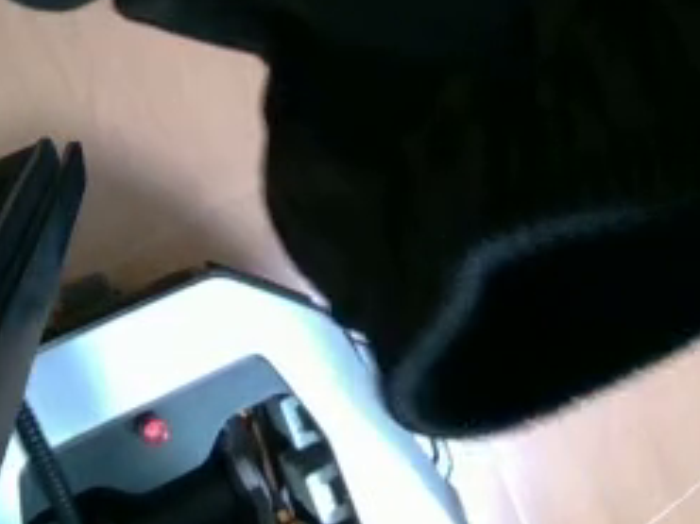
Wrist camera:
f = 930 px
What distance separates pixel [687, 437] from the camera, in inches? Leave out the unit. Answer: 62.2
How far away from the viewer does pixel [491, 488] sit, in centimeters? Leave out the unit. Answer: 142.6
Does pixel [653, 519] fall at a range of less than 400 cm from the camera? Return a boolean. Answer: true
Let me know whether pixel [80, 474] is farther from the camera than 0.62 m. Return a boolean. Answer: true
